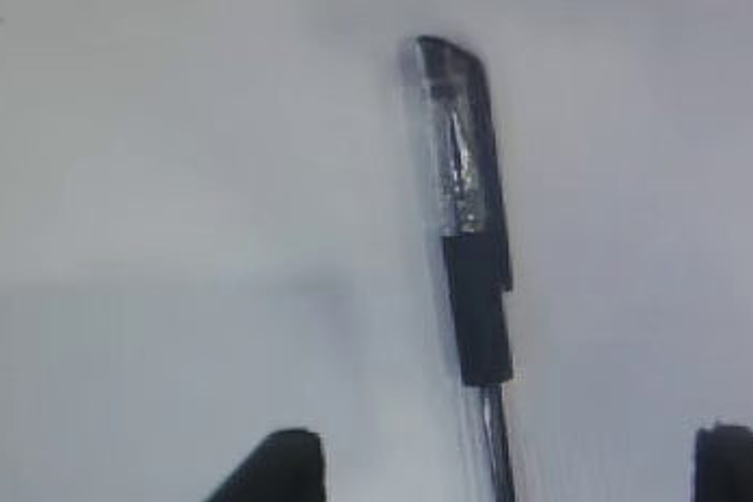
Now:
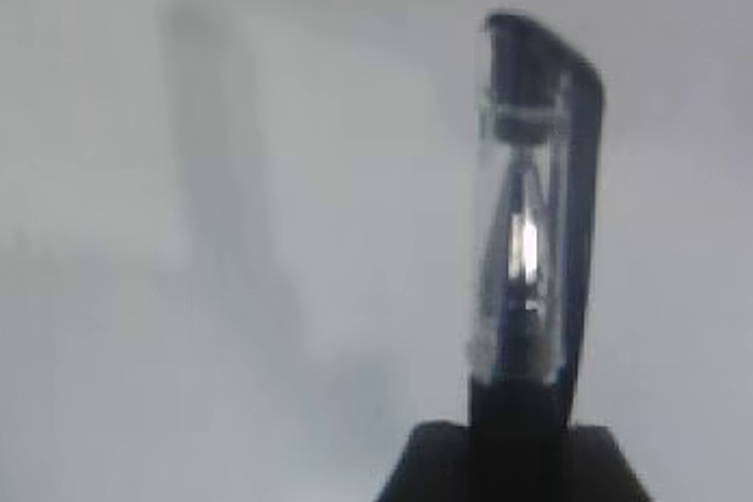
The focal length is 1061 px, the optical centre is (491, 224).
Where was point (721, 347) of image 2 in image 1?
[670, 16]
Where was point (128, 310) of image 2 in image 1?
[80, 34]
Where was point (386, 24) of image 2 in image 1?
out of view
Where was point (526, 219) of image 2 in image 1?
moved
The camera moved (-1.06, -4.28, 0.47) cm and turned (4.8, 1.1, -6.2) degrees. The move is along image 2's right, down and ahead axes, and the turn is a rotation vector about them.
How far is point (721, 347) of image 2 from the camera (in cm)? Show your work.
Same point in image 1: (670, 16)
Lens distortion: small
Without the rotation = (670, 16) rotated by (-4.8, -1.1, 6.2) degrees = (663, 126)
Parallax in y = 126 - 347 = -221 px
Pixels from centre = 126 - 224 = -98 px
Depth = (focal length · move down - pixels from centre · move ahead) / parallax = (1061 · (-4.28) - (-98) · 0.47) / (-221) = (-4541.08 - (-46.06)) / (-221) = -4495.02 / (-221) = 20.3 cm
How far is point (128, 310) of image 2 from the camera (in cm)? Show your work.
Same point in image 1: (80, 34)
Lens distortion: small
Without the rotation = (80, 34) rotated by (-4.8, -1.1, 6.2) degrees = (80, 79)
Parallax in y = 79 - 310 = -231 px
Pixels from centre = 79 - 224 = -145 px
Depth = (focal length · move down - pixels from centre · move ahead) / parallax = (1061 · (-4.28) - (-145) · 0.47) / (-231) = (-4541.08 - (-68.15)) / (-231) = -4472.93 / (-231) = 19.4 cm
